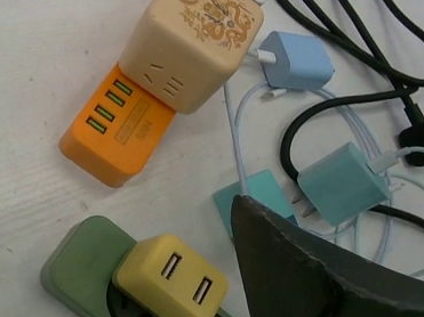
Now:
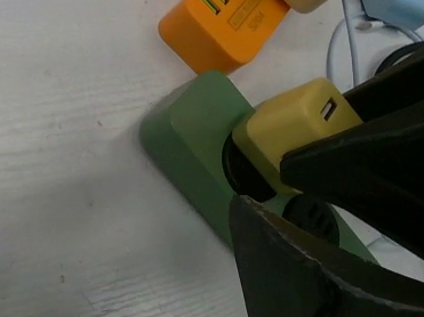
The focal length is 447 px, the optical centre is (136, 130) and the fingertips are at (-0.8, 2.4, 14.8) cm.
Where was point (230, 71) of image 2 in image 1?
[124, 182]
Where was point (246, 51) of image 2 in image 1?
[136, 162]
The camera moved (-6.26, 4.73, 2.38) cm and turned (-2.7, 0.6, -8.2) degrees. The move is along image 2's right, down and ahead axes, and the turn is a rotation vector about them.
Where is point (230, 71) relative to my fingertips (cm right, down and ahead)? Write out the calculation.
Match in image 1: (124, 182)
Lens distortion: small
With the camera's turn undone = (124, 182) rotated by (2.7, -0.6, 8.2) degrees = (114, 158)
Disparity in x = 114 - 230 = -116 px
Pixels from centre = 114 - 136 = -22 px
Depth = (focal length * move right - pixels from centre * move ahead) / disparity = (447 * (-6.26) - (-22) * 2.38) / (-116) = (-2798.22 - (-52.36)) / (-116) = -2745.86 / (-116) = 23.7 cm
Right of the camera = (x - centre x) * depth / focal length = (230 - 136) * 23.7 / 447 = 5.0 cm
Down from the camera = (y - centre y) * depth / focal length = (71 - 130) * 23.7 / 447 = -3.1 cm
Offset = (right, down, depth) - fingertips = (5.0, -3.1, 23.7) - (-0.8, 2.4, 14.8) = (5.8, -5.5, 8.9) cm
If I closed now, would that point be between the fingertips? no
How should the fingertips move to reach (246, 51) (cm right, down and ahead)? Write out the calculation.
Match in image 1: (136, 162)
Lens distortion: small
With the camera's turn undone = (136, 162) rotated by (2.7, -0.6, 8.2) degrees = (128, 140)
Disparity in x = 128 - 246 = -118 px
Pixels from centre = 128 - 136 = -8 px
Depth = (focal length * move right - pixels from centre * move ahead) / disparity = (447 * (-6.26) - (-8) * 2.38) / (-118) = (-2798.22 - (-19.04)) / (-118) = -2779.18 / (-118) = 23.6 cm
Right of the camera = (x - centre x) * depth / focal length = (246 - 136) * 23.6 / 447 = 5.8 cm
Down from the camera = (y - centre y) * depth / focal length = (51 - 130) * 23.6 / 447 = -4.2 cm
Offset = (right, down, depth) - fingertips = (5.8, -4.2, 23.6) - (-0.8, 2.4, 14.8) = (6.6, -6.6, 8.8) cm
If I closed now, would that point be between the fingertips? no
